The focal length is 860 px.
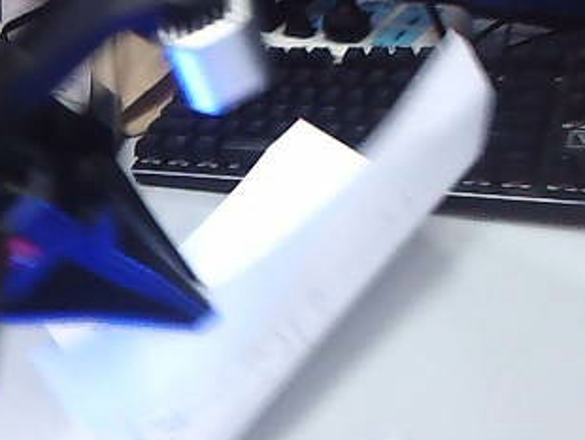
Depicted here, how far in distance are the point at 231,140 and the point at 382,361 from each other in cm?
20.4

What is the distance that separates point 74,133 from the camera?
0.26 metres

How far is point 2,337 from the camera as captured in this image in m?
0.53

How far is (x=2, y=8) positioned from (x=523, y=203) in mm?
474

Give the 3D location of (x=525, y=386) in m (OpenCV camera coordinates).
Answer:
(0.114, 0.081, 0.428)

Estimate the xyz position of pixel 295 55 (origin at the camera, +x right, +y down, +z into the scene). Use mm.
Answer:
(2, -125, 644)

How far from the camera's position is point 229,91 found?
21.8cm

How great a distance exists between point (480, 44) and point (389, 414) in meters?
0.33

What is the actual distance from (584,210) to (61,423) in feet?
1.01

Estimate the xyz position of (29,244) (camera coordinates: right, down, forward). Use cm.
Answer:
(-7.0, 0.6, 23.3)

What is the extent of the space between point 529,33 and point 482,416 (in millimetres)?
351

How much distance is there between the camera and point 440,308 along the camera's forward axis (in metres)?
0.48

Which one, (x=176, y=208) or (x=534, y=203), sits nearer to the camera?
(x=534, y=203)

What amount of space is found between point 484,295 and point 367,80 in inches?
7.52

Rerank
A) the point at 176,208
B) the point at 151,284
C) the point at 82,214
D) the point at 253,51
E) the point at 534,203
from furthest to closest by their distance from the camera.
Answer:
the point at 176,208 > the point at 534,203 > the point at 151,284 > the point at 82,214 > the point at 253,51

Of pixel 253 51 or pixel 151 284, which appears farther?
pixel 151 284

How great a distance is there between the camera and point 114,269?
0.871ft

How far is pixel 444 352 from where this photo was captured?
453 millimetres

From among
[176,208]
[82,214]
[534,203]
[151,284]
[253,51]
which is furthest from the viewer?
[176,208]

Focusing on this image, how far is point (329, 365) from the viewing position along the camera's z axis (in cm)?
46.2

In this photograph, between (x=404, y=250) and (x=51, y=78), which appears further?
(x=404, y=250)

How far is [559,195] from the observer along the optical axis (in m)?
0.49

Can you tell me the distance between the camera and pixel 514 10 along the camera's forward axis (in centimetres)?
66.3
